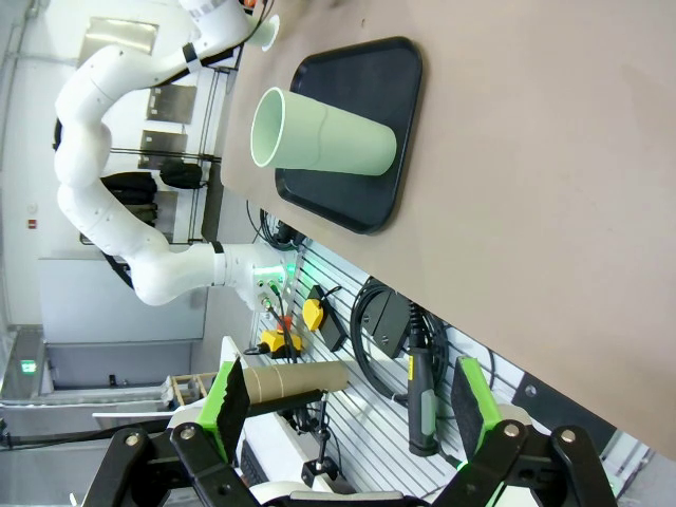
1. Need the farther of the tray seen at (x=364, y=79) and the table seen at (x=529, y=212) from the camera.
It's the tray.
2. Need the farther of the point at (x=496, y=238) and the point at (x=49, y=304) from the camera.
It's the point at (x=49, y=304).
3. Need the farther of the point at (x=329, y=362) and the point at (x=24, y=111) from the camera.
It's the point at (x=24, y=111).
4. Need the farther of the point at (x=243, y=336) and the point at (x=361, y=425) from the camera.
It's the point at (x=243, y=336).
